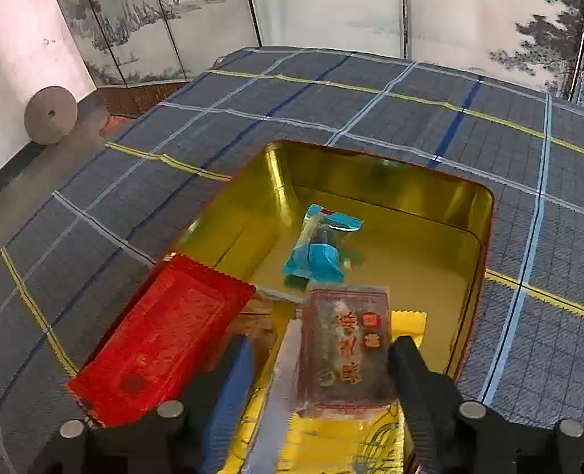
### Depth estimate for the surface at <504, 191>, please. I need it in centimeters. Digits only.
25.6

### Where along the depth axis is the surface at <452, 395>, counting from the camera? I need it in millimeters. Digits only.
76

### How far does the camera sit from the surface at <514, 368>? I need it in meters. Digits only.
0.164

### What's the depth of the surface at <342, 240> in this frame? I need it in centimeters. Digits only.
23.0

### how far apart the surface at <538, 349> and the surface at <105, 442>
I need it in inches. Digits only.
8.8

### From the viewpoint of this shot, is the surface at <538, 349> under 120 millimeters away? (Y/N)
N

